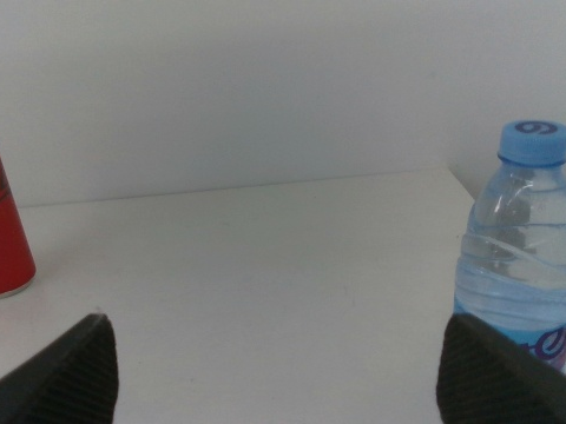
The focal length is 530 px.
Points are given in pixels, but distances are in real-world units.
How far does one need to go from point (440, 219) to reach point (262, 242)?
0.590 ft

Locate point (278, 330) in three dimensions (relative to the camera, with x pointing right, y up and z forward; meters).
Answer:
(-0.003, -0.089, 0.401)

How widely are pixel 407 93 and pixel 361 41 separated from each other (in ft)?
0.27

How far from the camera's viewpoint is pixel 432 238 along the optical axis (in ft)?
1.69

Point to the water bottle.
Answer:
[521,254]

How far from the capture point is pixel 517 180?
0.27 meters

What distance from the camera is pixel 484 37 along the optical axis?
0.59 metres

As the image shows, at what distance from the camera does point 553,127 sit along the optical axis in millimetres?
265

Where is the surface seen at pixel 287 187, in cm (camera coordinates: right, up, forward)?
(0.5, 2.9, 64.1)

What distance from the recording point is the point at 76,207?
2.045ft

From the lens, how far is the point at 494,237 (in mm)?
282

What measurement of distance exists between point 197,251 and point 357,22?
11.58 inches

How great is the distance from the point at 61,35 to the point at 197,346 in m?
0.37

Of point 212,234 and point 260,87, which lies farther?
point 260,87

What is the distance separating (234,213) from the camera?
0.58 m

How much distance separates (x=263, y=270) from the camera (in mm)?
478

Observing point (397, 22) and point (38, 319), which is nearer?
point (38, 319)

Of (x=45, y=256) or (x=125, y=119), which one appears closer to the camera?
(x=45, y=256)
